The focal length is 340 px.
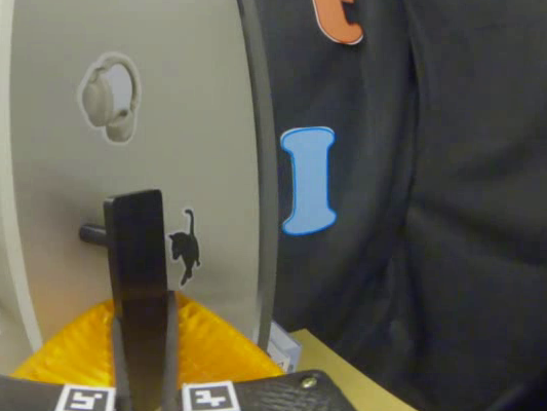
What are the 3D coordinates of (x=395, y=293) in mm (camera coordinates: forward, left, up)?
(1114, -470, -360)

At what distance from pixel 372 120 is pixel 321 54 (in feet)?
0.782

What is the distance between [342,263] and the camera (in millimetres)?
955

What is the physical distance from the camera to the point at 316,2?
0.721 metres

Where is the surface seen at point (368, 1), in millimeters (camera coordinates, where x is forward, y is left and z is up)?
(778, -350, 629)

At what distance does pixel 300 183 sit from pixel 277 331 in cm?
40.5

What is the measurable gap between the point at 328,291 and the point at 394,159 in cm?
46.3

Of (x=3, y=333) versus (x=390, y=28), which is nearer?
(x=3, y=333)

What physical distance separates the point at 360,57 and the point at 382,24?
0.162m

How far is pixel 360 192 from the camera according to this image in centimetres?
89.8

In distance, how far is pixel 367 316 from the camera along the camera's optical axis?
114.5 cm

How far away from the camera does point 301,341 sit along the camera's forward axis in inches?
35.13

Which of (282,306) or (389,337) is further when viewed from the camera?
(389,337)

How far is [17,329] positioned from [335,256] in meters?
0.816

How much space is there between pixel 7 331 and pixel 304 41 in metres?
0.854

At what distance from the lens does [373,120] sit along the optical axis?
856mm

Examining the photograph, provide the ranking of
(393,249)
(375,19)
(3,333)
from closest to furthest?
(3,333)
(375,19)
(393,249)

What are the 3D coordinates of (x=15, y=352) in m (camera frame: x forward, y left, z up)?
(0.227, 0.232, -0.188)

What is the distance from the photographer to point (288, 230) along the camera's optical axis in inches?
32.88

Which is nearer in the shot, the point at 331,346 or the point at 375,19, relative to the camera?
the point at 375,19

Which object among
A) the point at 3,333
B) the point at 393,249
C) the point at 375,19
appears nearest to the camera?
the point at 3,333

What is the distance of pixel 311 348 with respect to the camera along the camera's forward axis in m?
0.843

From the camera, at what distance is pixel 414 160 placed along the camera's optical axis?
0.959 metres
